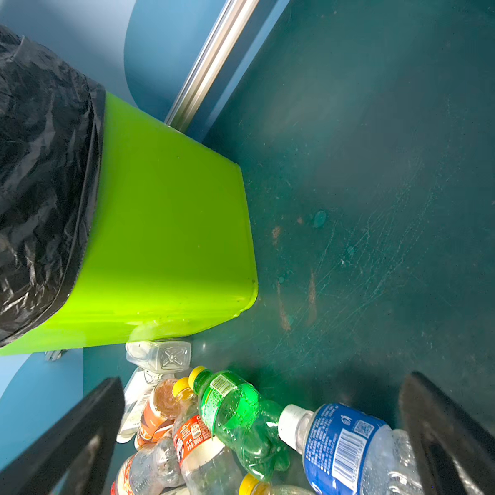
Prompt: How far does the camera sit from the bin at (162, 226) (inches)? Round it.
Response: Estimated at 12 in.

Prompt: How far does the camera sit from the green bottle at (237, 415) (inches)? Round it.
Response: Estimated at 12 in.

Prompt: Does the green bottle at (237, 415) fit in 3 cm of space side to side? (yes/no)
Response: no

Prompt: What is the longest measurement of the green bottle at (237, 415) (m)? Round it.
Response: My estimate is 0.15 m.

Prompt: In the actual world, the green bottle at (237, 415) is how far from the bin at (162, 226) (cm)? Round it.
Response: Best guess: 21 cm.

